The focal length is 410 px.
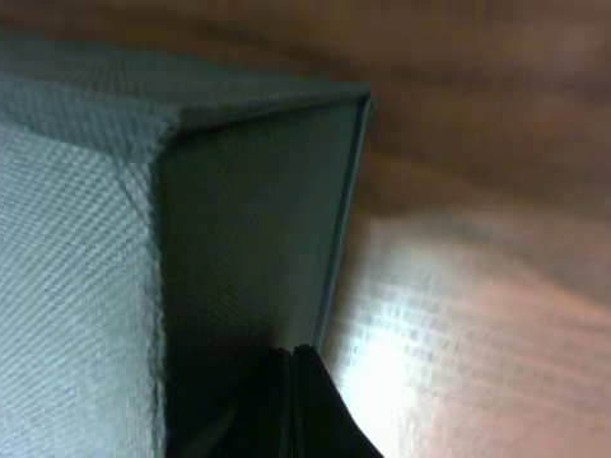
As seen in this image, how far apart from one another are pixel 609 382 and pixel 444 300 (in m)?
0.045

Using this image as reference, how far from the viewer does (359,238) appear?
4.80 inches

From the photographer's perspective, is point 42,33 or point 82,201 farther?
point 42,33

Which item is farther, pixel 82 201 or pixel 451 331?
pixel 451 331

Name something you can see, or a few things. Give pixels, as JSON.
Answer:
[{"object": "container", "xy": [22, 255]}]

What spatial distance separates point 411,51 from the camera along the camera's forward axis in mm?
101

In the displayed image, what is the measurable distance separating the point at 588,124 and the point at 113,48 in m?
0.126

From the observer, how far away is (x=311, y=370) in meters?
0.079

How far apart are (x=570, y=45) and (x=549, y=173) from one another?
0.028 metres

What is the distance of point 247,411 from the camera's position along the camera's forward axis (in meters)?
0.067

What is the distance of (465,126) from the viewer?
102 mm

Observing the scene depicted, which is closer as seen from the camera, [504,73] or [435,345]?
[504,73]

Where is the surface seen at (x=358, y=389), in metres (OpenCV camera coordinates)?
(0.018, 0.054, 0.141)

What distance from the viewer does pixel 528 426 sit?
12.3 cm

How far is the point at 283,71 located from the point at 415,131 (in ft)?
0.129

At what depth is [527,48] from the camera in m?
0.093

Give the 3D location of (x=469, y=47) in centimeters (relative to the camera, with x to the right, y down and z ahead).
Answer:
(3.8, -4.2, 9.6)

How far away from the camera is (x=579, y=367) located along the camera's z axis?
0.112m
